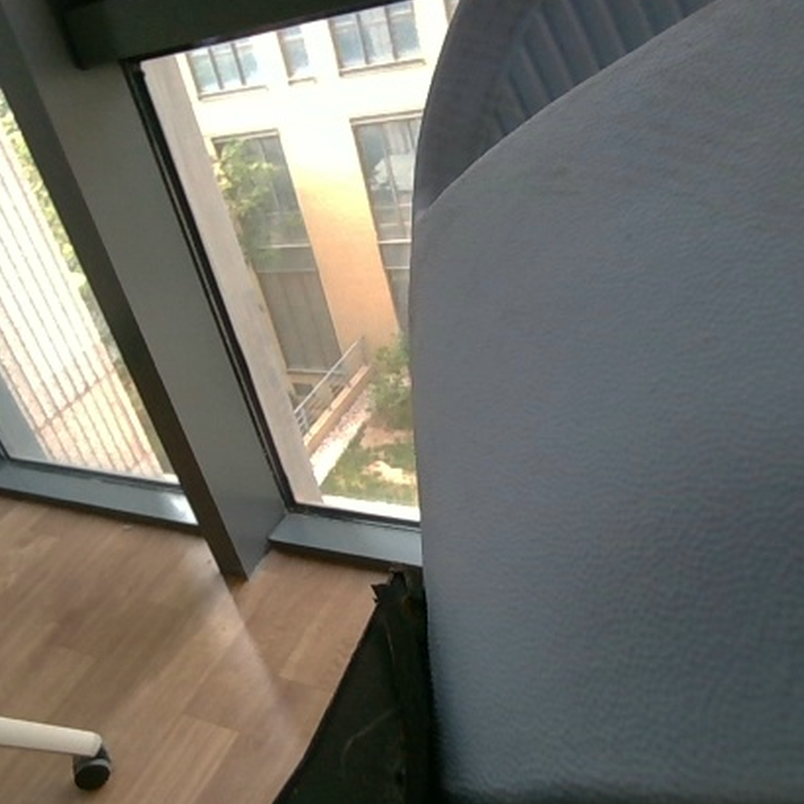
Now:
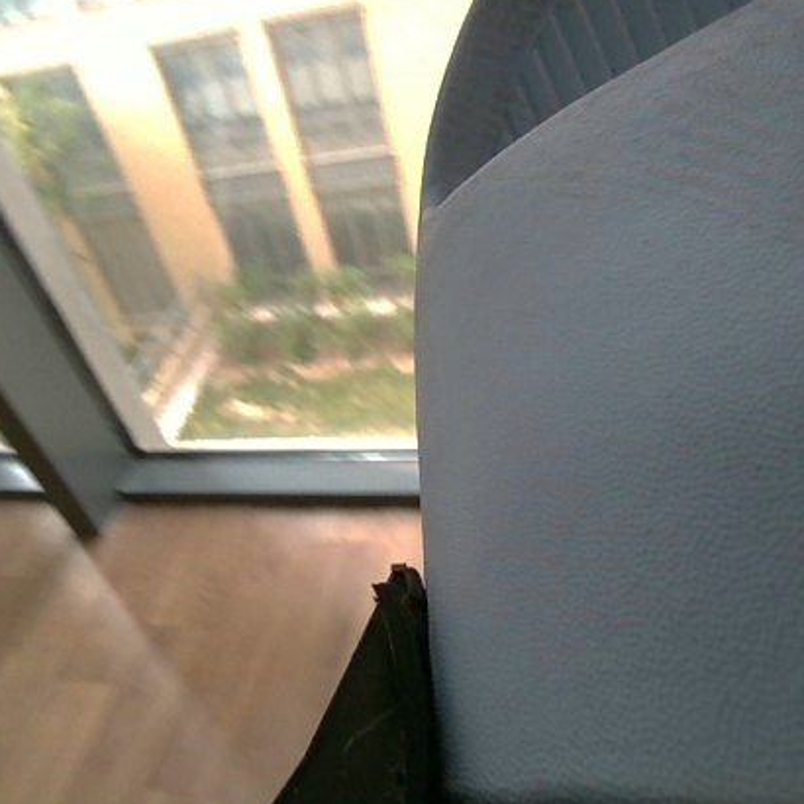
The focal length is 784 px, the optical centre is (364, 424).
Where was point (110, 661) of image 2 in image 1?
[236, 704]
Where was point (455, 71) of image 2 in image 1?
moved
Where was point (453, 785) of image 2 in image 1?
on the gripper
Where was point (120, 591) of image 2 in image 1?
[256, 635]
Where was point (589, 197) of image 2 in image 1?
moved
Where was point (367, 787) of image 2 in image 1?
on the gripper
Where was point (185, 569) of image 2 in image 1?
[320, 624]
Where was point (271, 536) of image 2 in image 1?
hidden
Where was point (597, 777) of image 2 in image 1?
on the gripper
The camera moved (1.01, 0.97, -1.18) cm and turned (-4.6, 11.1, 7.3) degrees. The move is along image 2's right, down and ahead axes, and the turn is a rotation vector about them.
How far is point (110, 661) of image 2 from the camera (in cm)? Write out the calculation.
In image 1: (236, 704)
Lens distortion: small
With the camera's turn undone = (236, 704) rotated by (4.6, -11.1, -7.3) degrees = (113, 670)
Disparity in y = 670 - 661 = 9 px, too small to triangulate
Depth ≈ 110.4 cm
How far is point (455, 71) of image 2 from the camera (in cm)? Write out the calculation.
In image 1: it moved, so can't triangulate
Depth ≈ 10.4 cm
